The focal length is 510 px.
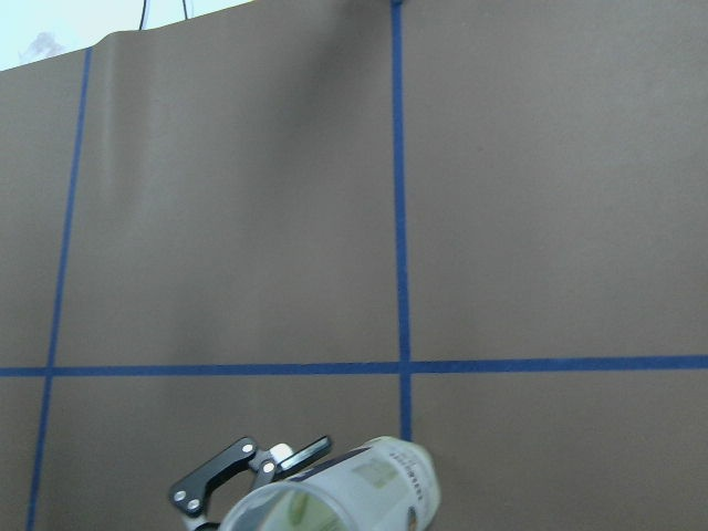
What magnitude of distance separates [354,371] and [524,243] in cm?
18.3

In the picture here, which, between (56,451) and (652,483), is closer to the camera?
(652,483)

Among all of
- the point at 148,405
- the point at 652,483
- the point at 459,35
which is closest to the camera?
the point at 652,483

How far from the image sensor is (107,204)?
1.906 feet

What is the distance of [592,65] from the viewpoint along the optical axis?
1.432ft

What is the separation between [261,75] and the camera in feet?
1.792

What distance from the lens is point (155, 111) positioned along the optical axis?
0.584 m

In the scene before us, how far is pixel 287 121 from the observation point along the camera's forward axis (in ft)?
1.721

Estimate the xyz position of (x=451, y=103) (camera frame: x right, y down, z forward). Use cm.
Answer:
(9.0, -14.8, 47.2)

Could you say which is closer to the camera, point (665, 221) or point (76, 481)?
point (665, 221)

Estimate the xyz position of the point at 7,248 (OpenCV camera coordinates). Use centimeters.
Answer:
(-42.2, -1.9, 61.9)

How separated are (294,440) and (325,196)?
22.8 centimetres

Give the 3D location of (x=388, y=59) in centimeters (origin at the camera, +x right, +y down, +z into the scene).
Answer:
(3.4, -20.1, 50.1)

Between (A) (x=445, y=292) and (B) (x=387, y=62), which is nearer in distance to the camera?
(A) (x=445, y=292)

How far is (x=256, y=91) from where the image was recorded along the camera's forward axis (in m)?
0.545

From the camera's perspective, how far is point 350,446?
44.0 cm

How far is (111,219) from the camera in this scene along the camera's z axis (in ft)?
1.885

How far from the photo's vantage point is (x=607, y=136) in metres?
0.422

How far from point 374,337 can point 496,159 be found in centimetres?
19.0

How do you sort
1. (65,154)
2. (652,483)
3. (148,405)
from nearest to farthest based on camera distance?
1. (652,483)
2. (148,405)
3. (65,154)

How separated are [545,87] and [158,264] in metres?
0.417

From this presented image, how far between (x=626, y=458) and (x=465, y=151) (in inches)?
10.93

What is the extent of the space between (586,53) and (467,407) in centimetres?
31.9
